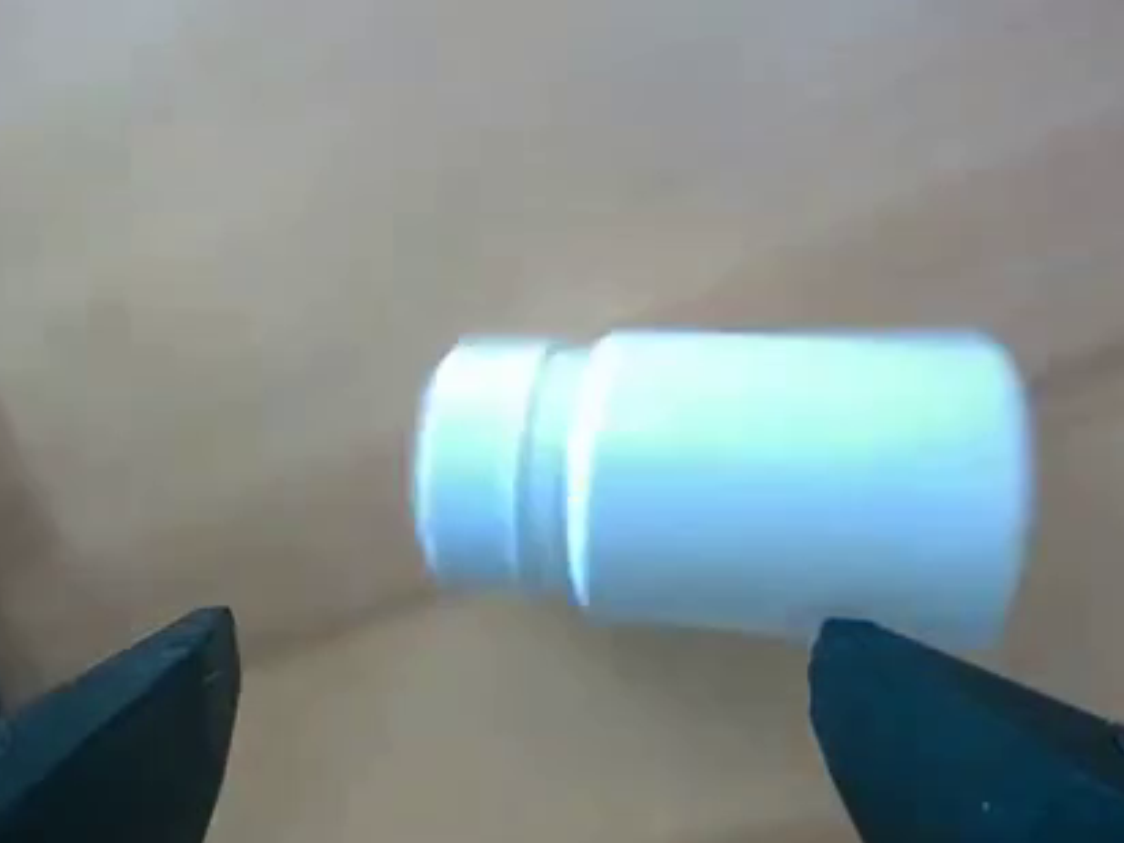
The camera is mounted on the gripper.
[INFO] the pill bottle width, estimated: 1.6 inches
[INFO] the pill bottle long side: 3.0 inches
